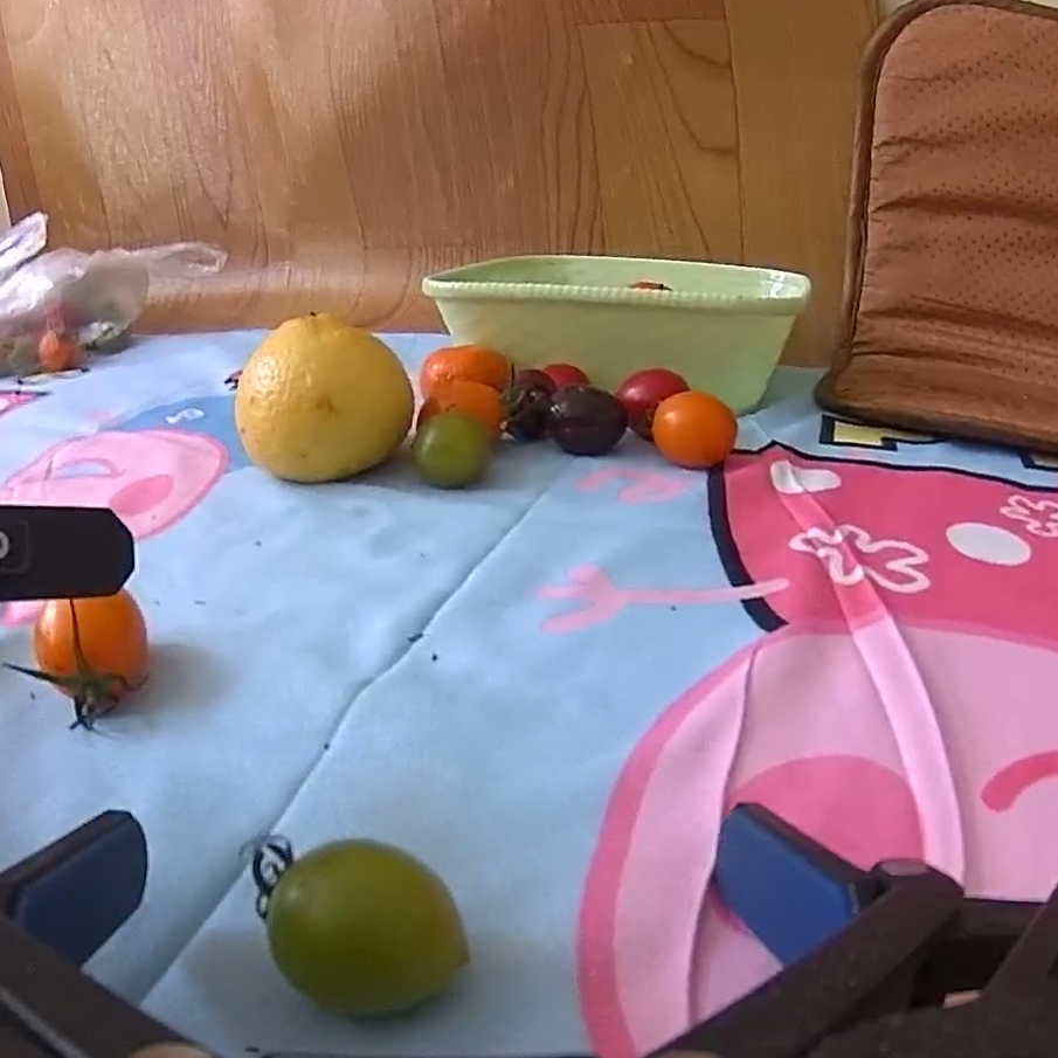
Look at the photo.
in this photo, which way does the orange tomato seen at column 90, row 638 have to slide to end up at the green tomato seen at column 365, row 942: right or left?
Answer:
right
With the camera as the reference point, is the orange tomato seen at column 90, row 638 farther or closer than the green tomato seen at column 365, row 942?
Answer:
farther
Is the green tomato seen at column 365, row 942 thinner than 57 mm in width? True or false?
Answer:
True
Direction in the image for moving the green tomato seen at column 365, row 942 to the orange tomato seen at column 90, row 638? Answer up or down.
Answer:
up
